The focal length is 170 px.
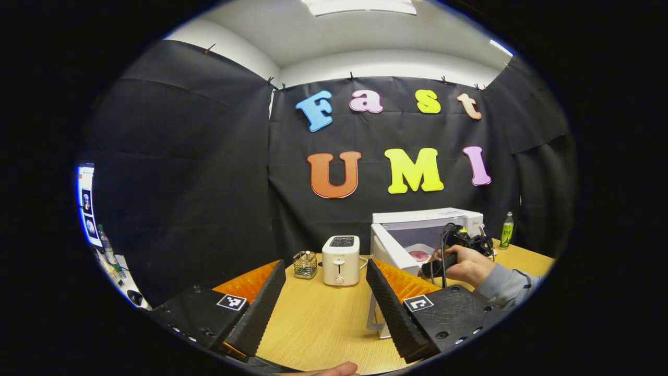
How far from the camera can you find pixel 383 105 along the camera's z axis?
36.97 inches

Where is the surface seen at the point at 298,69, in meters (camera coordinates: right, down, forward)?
(-0.385, -1.576, 1.414)

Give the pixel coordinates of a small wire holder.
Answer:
(305,264)

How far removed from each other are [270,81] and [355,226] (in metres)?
1.302

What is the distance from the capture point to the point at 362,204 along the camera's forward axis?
903 mm

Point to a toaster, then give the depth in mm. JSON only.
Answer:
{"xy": [340, 252], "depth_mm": 473}

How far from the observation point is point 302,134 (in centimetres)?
99.7

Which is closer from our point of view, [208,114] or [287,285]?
[287,285]

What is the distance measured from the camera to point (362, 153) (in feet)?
3.066

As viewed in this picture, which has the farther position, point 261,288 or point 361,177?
point 361,177

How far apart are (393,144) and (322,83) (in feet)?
2.454

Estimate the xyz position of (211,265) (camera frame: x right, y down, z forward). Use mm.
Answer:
(-589, 416, 579)

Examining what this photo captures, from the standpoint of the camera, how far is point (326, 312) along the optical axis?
0.326 m

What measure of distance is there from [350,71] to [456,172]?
3.690ft

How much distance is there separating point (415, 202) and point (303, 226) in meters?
0.660

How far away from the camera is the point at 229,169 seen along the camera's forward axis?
0.740 meters

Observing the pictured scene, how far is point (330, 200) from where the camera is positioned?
931 millimetres

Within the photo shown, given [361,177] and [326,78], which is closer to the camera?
[361,177]

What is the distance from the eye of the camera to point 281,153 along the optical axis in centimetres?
99.2
